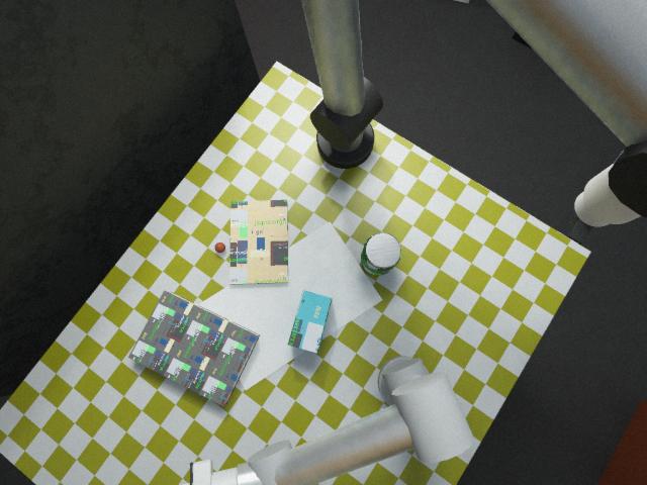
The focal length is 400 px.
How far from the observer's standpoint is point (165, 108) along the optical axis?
3.168 ft

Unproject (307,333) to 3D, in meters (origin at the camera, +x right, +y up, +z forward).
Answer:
(-0.033, -0.193, 0.838)

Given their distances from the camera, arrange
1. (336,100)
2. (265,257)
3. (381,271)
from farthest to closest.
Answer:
1. (265,257)
2. (381,271)
3. (336,100)

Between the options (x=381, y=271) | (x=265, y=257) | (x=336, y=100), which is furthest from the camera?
(x=265, y=257)

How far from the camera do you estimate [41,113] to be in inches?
27.60

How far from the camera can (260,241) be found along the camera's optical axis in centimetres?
95.2

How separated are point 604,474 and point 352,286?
4.982 feet

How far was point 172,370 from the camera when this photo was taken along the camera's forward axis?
2.870 ft

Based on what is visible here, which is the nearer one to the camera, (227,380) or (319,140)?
(227,380)

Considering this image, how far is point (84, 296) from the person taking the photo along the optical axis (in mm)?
1128

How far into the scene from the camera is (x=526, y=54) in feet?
6.62

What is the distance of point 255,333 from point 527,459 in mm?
1415

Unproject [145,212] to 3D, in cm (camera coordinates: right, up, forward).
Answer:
(-51.6, 8.6, 114.5)

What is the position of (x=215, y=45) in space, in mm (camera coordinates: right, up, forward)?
(-269, 492, 992)

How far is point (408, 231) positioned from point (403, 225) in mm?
19

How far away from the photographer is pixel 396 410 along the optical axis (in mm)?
592

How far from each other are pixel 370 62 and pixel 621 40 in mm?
1859

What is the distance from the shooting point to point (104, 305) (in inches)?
37.27

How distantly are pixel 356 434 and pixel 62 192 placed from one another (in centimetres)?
76.4

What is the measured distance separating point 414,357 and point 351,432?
0.32m

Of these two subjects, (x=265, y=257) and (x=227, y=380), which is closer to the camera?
(x=227, y=380)

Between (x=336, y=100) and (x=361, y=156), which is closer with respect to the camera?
(x=336, y=100)

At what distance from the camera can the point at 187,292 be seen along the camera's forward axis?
946mm
